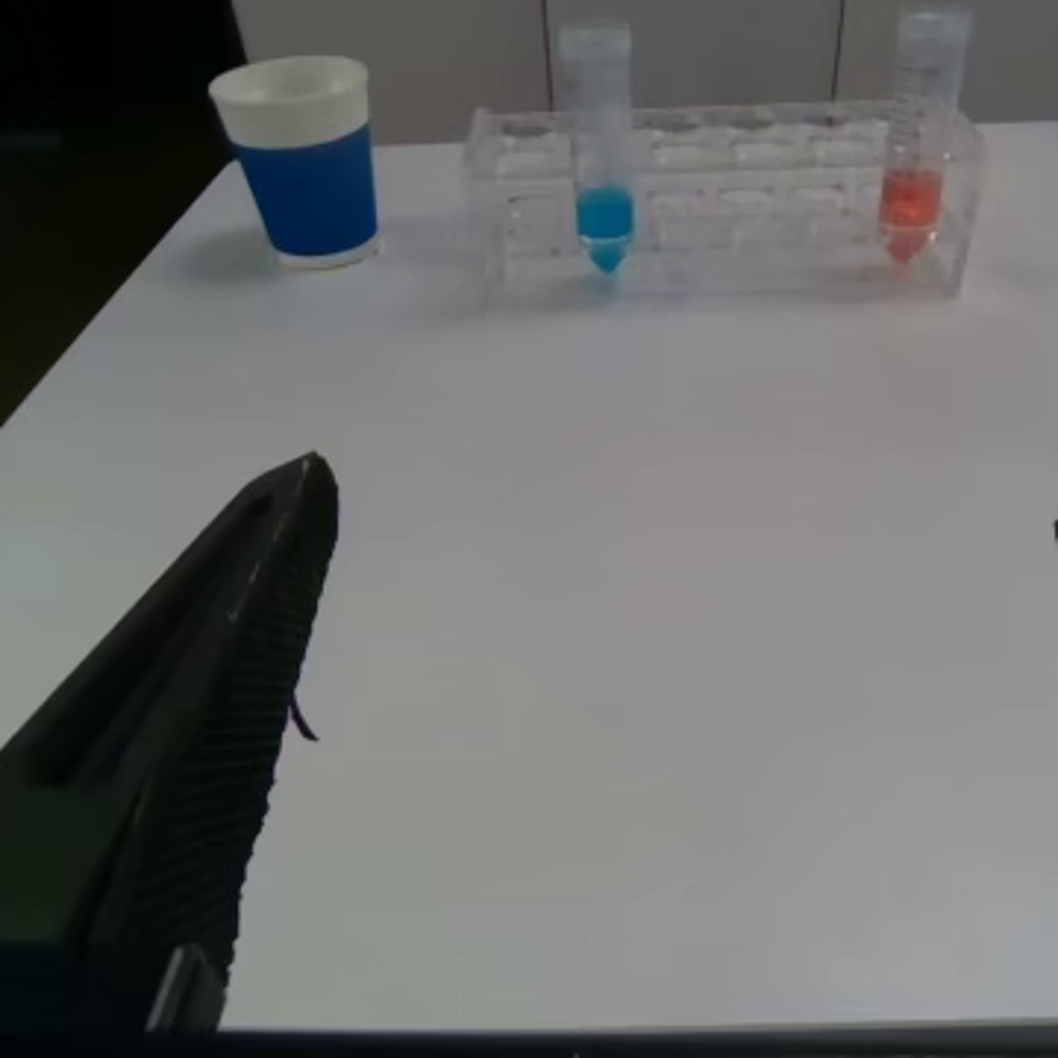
### How wide should I open the fingers to get around the blue-and-white paper cup at (289, 101)? (Unit: centimeters)
6.3

### How much length does the blue-and-white paper cup at (289, 101) have? (Unit: centimeters)
10.6

